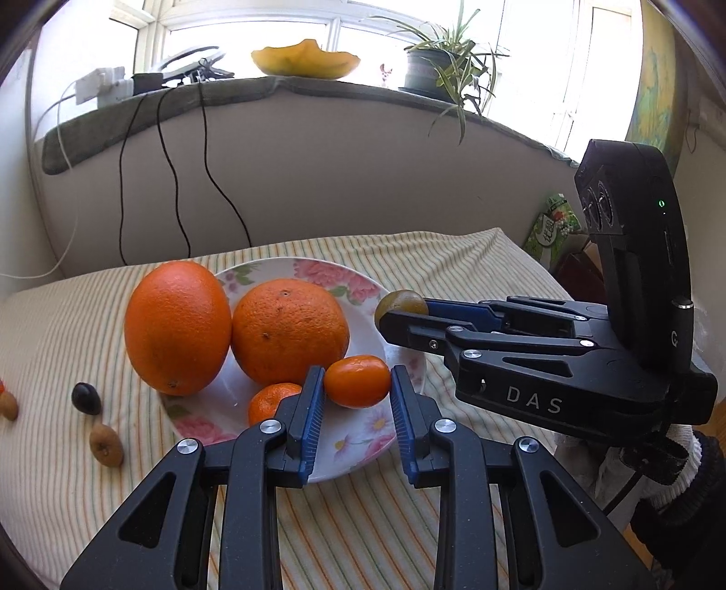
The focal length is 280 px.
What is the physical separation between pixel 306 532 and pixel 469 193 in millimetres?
625

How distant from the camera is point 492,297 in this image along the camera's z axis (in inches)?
11.38

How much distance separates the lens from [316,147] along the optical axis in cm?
37.9

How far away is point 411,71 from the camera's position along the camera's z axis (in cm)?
40.2

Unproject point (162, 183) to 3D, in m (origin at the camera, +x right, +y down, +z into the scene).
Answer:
(-0.282, -0.171, 0.305)

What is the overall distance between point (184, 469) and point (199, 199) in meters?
0.41

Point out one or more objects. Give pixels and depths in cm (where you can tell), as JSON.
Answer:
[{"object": "flowered plate", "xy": [363, 447], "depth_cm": 12.9}, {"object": "glossy orange mandarin", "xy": [356, 380], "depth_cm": 10.7}, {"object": "small mandarin", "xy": [272, 402]}]

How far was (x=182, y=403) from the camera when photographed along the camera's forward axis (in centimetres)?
13.0

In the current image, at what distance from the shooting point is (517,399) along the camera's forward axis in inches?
2.86

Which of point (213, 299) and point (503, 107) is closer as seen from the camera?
point (213, 299)

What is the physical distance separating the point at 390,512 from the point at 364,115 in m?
0.48

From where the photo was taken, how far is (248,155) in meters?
0.35

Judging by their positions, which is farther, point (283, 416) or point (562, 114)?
point (562, 114)

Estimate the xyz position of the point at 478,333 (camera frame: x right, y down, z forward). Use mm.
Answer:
(49, 13, 106)

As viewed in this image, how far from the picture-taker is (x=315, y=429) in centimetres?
8.5

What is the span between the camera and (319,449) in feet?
0.43

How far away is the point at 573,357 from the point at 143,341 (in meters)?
0.17

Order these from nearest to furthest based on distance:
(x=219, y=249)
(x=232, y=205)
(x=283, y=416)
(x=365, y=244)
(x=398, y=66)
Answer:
1. (x=283, y=416)
2. (x=365, y=244)
3. (x=232, y=205)
4. (x=219, y=249)
5. (x=398, y=66)
